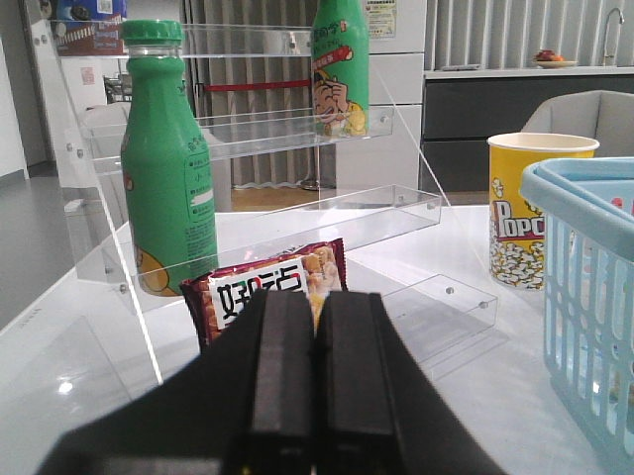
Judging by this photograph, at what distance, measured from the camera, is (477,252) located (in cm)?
71.7

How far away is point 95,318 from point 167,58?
13.71 inches

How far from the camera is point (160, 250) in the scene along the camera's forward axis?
0.371 metres

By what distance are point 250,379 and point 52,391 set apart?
43.9cm

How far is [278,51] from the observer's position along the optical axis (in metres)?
0.596

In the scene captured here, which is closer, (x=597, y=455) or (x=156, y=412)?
(x=156, y=412)

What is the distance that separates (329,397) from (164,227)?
31.4cm

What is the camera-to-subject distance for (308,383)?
8.2 centimetres

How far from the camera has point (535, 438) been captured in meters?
0.367

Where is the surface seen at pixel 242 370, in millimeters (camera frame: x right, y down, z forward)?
(-13, 26, 81)

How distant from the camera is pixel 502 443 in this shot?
1.194 ft

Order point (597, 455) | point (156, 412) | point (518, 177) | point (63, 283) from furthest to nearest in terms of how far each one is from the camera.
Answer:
point (63, 283), point (518, 177), point (597, 455), point (156, 412)

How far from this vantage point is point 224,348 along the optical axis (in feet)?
0.287

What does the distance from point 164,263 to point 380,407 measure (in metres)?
0.326

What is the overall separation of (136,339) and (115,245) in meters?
0.194

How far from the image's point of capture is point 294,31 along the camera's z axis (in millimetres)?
597

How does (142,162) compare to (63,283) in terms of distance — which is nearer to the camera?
(142,162)

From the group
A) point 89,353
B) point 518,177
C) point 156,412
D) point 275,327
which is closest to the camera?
point 156,412

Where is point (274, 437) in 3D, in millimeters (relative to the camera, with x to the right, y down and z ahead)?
(-6, 32, 70)

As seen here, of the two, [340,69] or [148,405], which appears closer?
[148,405]

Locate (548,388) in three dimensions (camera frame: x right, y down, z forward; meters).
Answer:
(0.199, 0.149, 0.422)

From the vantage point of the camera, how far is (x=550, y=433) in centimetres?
37.2

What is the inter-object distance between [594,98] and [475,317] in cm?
144.0
